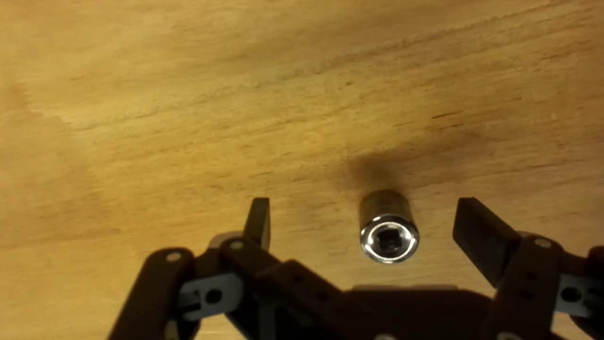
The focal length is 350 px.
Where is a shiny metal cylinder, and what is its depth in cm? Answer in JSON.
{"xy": [389, 229], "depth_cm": 15.9}
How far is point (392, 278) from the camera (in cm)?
20.3
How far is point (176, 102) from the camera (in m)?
0.182
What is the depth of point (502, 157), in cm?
17.0
